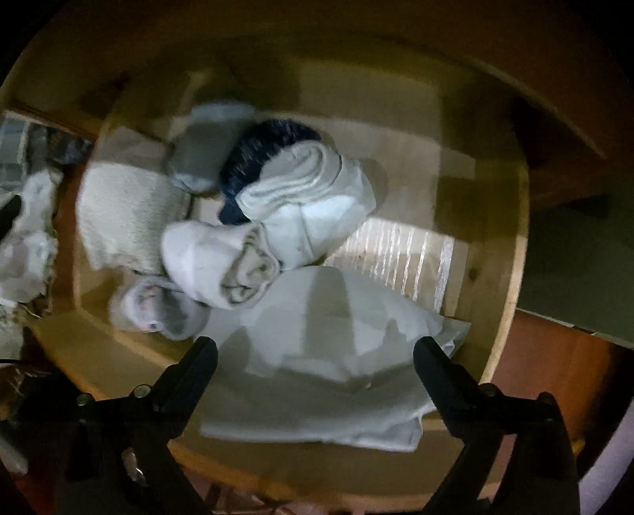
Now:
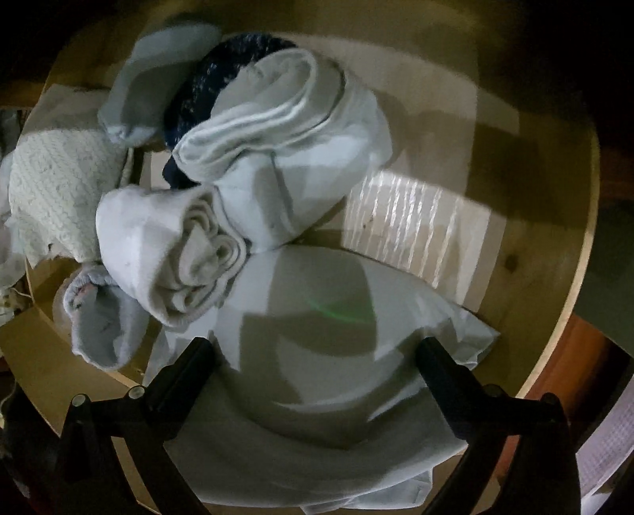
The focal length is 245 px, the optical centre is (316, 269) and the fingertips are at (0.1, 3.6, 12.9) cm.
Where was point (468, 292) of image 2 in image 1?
[443, 300]
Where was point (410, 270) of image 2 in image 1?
[395, 286]
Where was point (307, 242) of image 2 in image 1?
[321, 264]
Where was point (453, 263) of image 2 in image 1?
[428, 280]
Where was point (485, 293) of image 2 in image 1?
[458, 299]
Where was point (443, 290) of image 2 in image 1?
[422, 301]
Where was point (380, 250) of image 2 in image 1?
[372, 272]
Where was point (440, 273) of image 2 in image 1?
[418, 288]
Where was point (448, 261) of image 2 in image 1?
[423, 278]
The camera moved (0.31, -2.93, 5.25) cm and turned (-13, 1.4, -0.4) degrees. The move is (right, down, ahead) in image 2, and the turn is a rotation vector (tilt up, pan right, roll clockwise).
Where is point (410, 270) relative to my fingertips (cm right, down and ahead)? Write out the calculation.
Match in image 1: (395, 286)
Lens distortion: small
Corrected for the turn = (395, 286) rotated by (13, -1.4, 0.4) degrees = (389, 231)
Shift in y = 231 - 270 = -39 px
Pixels from centre = 231 - 269 = -38 px
Depth = (focal length * move down - pixels from centre * move ahead) / shift = (245 * (-2.93) - (-38) * 5.25) / (-39) = (-717.85 - (-199.5)) / (-39) = -518.35 / (-39) = 13.3 cm
Right of the camera ≈ 5.4 cm
Down from the camera ≈ 0.1 cm
From the fingertips = (right, down, depth) - fingertips = (5.4, 0.1, 13.3) - (0.1, 3.6, 12.9) = (5.3, -3.5, 0.4) cm
Would closing now pinch that exact spot? no
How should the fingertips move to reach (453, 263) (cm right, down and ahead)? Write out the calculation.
Match in image 1: (428, 280)
Lens distortion: large, but it has little effect on this depth
Corrected for the turn = (428, 280) rotated by (13, -1.4, 0.4) degrees = (423, 225)
Shift in y = 225 - 263 = -38 px
Pixels from centre = 225 - 269 = -44 px
Depth = (focal length * move down - pixels from centre * move ahead) / shift = (245 * (-2.93) - (-44) * 5.25) / (-38) = (-717.85 - (-231)) / (-38) = -486.85 / (-38) = 12.8 cm
Right of the camera ≈ 8.0 cm
Down from the camera ≈ -0.4 cm
From the fingertips = (right, down, depth) - fingertips = (8.0, -0.4, 12.8) - (0.1, 3.6, 12.9) = (7.9, -4.0, -0.1) cm
Would closing now pinch that exact spot? no
